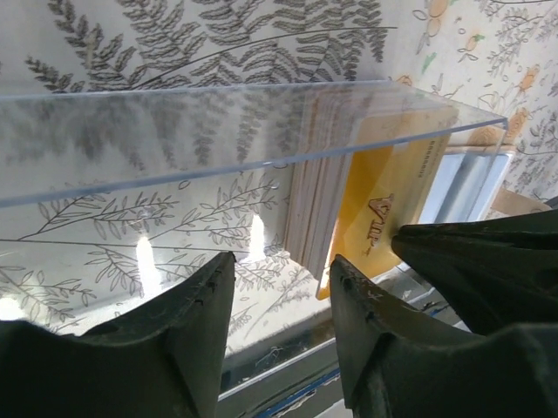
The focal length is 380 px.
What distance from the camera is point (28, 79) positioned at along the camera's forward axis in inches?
4.25

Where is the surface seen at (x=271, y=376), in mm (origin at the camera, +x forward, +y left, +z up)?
(275, 5, -124)

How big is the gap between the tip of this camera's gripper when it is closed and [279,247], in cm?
5.6

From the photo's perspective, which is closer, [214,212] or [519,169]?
[214,212]

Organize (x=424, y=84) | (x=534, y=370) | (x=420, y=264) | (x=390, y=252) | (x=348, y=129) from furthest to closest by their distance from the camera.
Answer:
1. (x=424, y=84)
2. (x=390, y=252)
3. (x=420, y=264)
4. (x=348, y=129)
5. (x=534, y=370)

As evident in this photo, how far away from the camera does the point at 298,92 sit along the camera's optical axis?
15.7 cm

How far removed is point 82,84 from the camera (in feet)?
0.380

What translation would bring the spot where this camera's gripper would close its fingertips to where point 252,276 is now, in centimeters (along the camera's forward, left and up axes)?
(5.7, 1.5, -1.7)

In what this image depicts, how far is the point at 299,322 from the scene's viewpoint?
0.259 meters

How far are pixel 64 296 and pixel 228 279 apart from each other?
0.080 metres

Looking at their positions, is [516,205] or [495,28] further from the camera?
[516,205]

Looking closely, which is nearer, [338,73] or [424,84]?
[338,73]

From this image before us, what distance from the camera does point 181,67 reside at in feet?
0.425

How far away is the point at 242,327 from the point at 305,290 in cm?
4.7

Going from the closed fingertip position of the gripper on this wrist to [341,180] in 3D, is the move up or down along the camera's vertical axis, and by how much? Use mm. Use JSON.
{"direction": "up", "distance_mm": 31}

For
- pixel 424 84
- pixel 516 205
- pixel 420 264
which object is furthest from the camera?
pixel 516 205

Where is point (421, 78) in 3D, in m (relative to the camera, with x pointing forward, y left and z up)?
(0.201, -0.077, 0.070)

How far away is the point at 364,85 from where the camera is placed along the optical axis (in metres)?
0.174

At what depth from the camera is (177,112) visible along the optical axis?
0.435 ft

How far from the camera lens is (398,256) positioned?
0.177m

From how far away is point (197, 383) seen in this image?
78 millimetres

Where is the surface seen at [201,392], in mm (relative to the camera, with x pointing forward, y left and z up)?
(82, 17, -40)

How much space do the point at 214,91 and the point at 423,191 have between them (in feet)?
0.344

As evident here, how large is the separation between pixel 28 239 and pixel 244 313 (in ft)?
0.401

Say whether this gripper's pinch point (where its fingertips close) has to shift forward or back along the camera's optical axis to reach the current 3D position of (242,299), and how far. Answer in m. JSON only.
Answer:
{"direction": "forward", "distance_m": 0.063}

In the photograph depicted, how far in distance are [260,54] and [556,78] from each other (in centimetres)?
27.3

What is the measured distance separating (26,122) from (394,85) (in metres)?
0.153
